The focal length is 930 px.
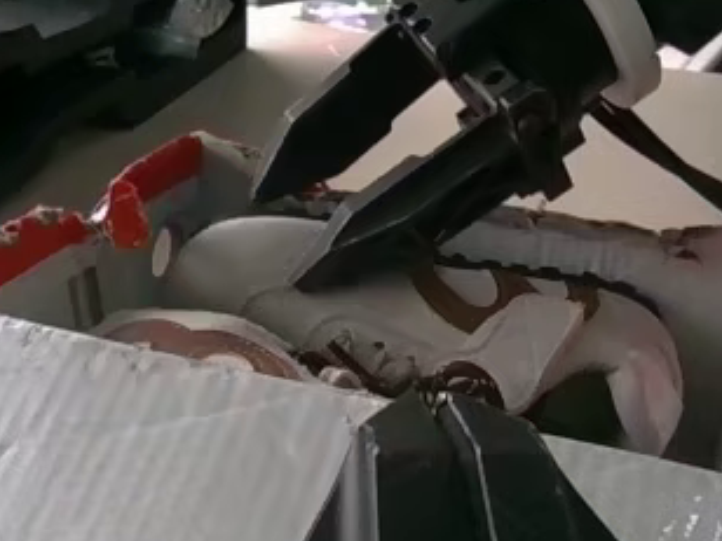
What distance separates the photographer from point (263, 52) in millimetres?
741

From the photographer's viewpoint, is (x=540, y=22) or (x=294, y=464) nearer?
(x=294, y=464)

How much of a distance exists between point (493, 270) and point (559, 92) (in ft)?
0.165

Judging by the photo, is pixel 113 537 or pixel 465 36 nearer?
pixel 113 537

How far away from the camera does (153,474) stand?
0.142 m

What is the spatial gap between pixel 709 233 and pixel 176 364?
0.164m

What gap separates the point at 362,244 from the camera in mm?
256

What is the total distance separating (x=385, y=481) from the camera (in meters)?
0.072

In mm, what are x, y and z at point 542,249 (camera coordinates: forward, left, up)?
(269, -52, 6)

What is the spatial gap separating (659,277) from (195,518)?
0.556 feet

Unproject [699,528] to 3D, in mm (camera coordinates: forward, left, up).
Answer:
(134, -51, -39)

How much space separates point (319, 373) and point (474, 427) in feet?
0.488

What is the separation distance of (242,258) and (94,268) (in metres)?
0.041

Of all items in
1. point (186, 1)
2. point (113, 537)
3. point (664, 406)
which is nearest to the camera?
point (113, 537)

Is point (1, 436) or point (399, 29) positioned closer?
point (1, 436)

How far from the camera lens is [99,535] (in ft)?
0.450

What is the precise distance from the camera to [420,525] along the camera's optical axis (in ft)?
0.219

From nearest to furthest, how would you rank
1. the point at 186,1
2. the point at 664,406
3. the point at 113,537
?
the point at 113,537 → the point at 664,406 → the point at 186,1

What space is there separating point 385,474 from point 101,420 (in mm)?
89

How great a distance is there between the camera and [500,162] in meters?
0.248

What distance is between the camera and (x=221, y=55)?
2.283ft

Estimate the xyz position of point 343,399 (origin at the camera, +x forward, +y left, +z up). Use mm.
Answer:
(146, 3, -21)

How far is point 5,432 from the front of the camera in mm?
152
